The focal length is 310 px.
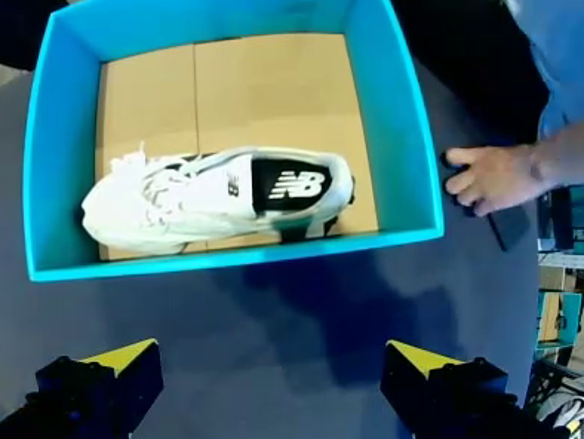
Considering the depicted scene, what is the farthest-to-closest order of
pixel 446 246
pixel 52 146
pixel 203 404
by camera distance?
pixel 446 246 > pixel 203 404 > pixel 52 146

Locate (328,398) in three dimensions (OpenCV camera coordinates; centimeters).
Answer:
(5.1, 23.6, 36.4)

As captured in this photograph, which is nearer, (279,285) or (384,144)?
(384,144)

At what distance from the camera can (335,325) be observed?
0.371 m

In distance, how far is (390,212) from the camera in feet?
1.110

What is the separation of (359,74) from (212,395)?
45.7 centimetres

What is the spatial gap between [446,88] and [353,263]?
30.7cm

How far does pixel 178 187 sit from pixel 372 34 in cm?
27.1

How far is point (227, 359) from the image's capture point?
35.4 cm

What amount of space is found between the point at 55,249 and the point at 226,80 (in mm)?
287

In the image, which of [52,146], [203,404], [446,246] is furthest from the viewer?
[446,246]

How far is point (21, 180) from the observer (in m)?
0.335

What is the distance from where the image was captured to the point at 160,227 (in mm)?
273

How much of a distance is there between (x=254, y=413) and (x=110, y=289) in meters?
0.248

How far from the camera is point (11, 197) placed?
13.04 inches

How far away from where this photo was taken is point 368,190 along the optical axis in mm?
381

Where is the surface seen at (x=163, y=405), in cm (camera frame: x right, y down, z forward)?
(-17.0, 25.0, 34.0)

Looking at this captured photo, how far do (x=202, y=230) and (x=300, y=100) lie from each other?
0.213m

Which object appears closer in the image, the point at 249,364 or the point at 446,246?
the point at 249,364

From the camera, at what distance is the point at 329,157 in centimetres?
25.6

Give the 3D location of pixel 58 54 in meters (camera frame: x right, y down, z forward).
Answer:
(-0.257, -0.191, 0.240)

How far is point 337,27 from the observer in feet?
1.236

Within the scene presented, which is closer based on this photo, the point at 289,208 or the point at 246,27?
the point at 289,208
